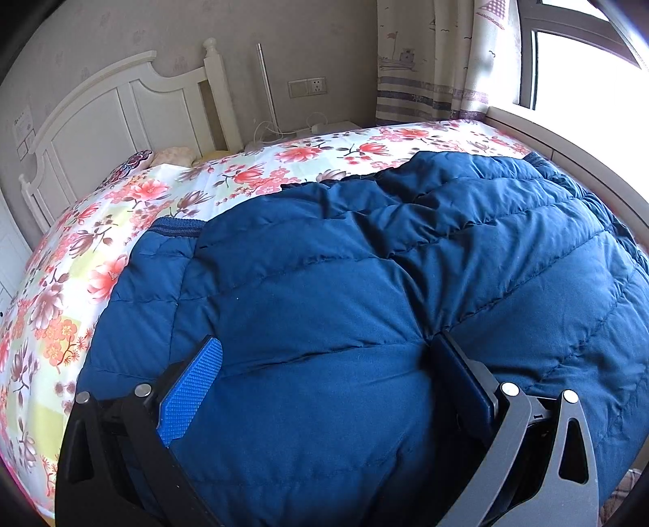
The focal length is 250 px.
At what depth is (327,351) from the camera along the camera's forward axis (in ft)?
0.308

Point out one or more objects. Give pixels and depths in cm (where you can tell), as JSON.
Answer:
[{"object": "bed", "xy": [61, 308]}, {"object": "wall socket", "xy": [307, 87], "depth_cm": 95.1}, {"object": "curtain", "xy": [430, 61]}, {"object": "blue quilted coat", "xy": [365, 284], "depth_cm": 11.0}, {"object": "white headboard", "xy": [114, 110]}]

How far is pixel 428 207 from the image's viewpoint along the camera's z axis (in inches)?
5.26

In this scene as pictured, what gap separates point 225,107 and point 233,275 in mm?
1121

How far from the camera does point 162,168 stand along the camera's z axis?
1.393 ft

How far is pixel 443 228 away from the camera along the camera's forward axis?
0.122 metres

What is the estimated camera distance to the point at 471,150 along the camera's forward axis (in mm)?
366

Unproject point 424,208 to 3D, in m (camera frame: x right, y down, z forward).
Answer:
(0.055, -0.034, 0.131)

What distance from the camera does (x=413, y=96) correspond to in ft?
2.461

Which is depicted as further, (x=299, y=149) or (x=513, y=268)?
(x=299, y=149)

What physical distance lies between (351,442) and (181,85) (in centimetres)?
128.7

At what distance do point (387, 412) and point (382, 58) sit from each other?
3.610 ft

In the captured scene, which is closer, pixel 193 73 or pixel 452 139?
pixel 452 139

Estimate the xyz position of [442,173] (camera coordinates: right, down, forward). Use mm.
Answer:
(79, -65, 150)

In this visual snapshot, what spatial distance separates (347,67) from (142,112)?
3.283 ft

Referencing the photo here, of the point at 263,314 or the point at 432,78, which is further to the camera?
the point at 432,78

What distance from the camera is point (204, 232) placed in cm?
17.8

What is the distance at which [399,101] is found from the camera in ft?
2.577
